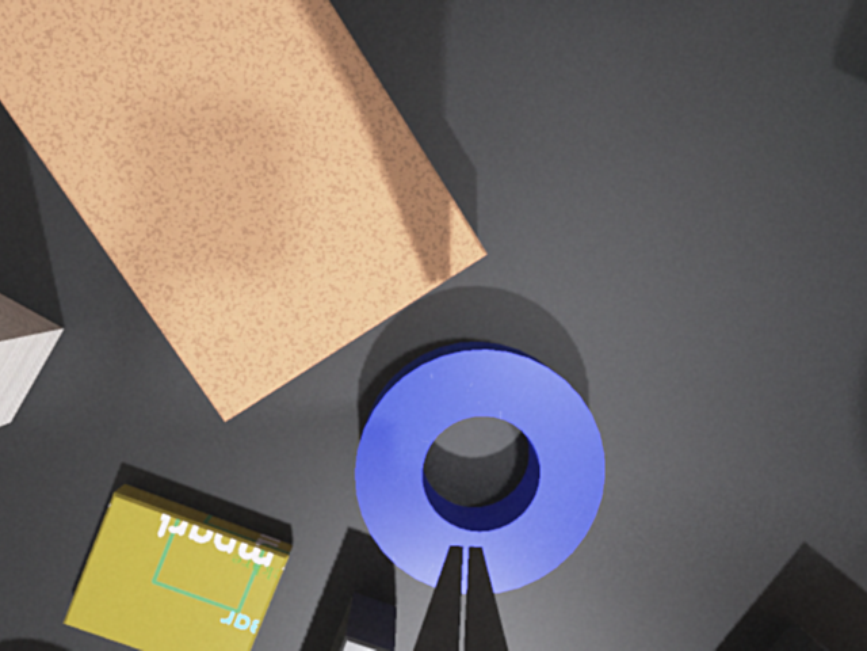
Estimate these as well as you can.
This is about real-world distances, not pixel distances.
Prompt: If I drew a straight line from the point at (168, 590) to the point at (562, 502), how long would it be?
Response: ~11.2 cm

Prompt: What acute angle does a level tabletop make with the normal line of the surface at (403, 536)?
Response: ~90 degrees

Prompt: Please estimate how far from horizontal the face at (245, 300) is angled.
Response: ~0 degrees

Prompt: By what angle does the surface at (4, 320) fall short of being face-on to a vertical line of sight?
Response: ~90 degrees

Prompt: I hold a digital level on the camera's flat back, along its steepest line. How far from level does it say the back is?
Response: ~6 degrees

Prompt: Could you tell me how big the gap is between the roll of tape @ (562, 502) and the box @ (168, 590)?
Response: ~2.6 cm

